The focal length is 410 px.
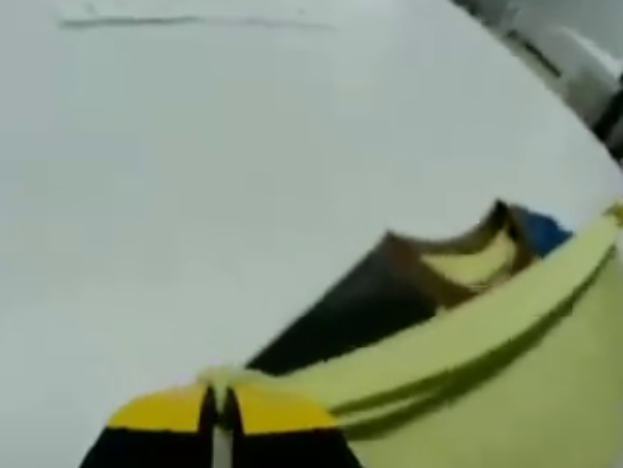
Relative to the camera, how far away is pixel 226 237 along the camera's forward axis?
0.658ft

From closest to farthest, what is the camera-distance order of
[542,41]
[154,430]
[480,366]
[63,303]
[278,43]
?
1. [154,430]
2. [63,303]
3. [480,366]
4. [278,43]
5. [542,41]

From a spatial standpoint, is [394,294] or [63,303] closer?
[63,303]

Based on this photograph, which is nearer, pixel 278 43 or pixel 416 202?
pixel 416 202

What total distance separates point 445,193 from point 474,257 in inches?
2.23

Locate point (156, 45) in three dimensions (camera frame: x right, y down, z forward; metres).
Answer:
(-0.118, -0.151, 0.286)

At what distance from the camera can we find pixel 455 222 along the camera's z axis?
0.899 feet

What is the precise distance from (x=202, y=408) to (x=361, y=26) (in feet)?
1.526

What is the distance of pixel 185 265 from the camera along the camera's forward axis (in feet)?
0.600

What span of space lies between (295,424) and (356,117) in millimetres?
257

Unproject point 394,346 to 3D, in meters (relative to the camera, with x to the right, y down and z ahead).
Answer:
(0.035, 0.044, 0.158)

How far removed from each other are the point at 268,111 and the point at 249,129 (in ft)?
0.091

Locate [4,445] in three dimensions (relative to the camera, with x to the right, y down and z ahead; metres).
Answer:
(-0.106, 0.082, 0.106)

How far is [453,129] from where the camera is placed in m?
0.358

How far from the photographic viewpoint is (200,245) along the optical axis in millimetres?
192

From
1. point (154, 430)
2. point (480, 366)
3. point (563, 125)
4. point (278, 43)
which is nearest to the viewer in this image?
point (154, 430)

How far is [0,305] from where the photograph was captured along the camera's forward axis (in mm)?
135

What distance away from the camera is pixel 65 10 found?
0.284 metres

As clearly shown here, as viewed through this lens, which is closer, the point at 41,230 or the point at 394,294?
the point at 41,230

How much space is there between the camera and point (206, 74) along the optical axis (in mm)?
280

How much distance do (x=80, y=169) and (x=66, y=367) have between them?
109mm

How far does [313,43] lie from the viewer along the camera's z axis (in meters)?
0.370

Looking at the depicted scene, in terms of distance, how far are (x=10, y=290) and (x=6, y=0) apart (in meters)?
0.331
